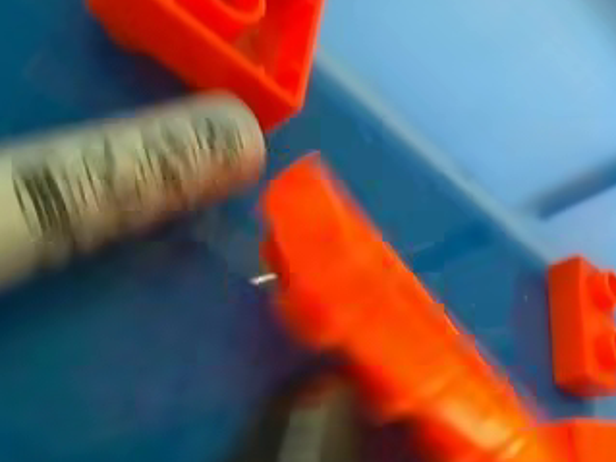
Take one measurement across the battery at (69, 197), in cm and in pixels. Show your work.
True size ≈ 1.5 cm
Endpoints: (54, 131), (83, 253)
Size in the image = √((83 - 54)² + (253 - 131)²) = 125 px
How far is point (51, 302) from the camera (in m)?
0.09
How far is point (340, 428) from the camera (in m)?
0.09
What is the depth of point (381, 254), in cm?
10.9
